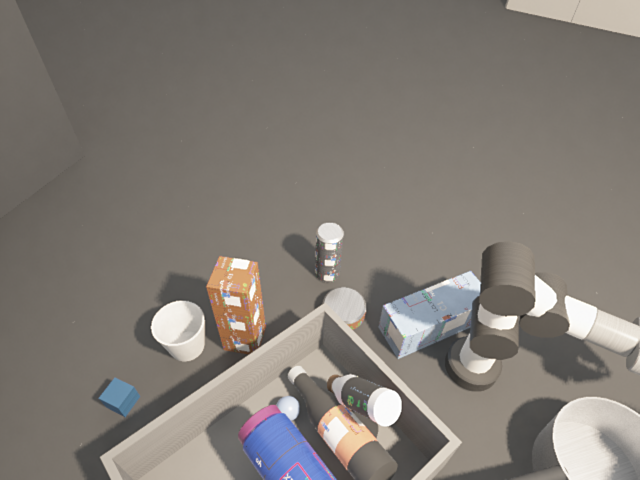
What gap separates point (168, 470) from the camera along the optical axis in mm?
741

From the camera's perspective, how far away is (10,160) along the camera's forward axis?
3.472 ft

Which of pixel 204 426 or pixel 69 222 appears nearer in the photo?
pixel 204 426

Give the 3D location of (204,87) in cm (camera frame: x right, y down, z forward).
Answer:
(-36.1, -47.7, 147.4)

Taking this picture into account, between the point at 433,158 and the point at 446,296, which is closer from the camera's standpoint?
the point at 446,296

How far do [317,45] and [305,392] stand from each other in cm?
129.6

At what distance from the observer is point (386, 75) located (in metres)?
1.543

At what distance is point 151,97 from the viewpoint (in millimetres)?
1432

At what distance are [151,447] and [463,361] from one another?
527mm

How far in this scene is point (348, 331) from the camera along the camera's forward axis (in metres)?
0.777

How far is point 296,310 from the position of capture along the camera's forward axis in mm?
943

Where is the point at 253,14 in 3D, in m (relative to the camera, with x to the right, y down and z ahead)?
(-0.257, -0.871, 1.821)

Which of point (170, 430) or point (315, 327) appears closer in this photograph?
point (170, 430)

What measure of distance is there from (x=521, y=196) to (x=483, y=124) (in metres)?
0.304

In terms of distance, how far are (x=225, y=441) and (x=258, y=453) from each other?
0.153 metres

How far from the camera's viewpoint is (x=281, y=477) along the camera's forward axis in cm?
61.8

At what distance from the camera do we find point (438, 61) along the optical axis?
1.611m
